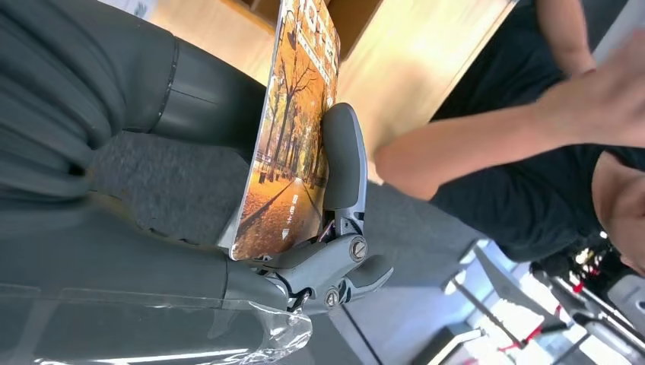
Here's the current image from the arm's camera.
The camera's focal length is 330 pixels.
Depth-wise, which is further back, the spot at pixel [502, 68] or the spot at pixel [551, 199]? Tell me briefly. Looks like the spot at pixel [502, 68].
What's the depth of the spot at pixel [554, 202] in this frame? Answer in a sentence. It's roughly 58.4 cm from the lens.
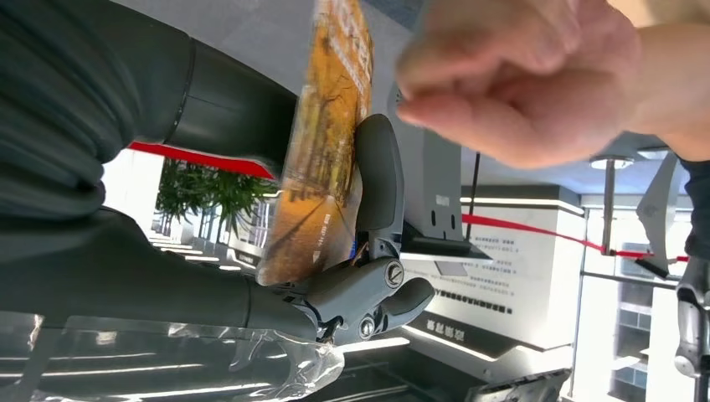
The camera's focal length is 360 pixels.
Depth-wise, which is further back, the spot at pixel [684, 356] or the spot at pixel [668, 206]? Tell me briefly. Looks like the spot at pixel [668, 206].
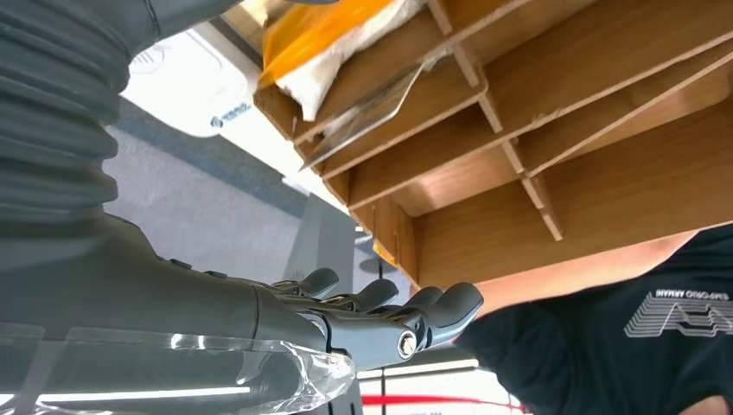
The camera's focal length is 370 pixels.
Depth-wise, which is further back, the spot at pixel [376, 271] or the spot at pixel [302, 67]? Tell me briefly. Looks like the spot at pixel [376, 271].
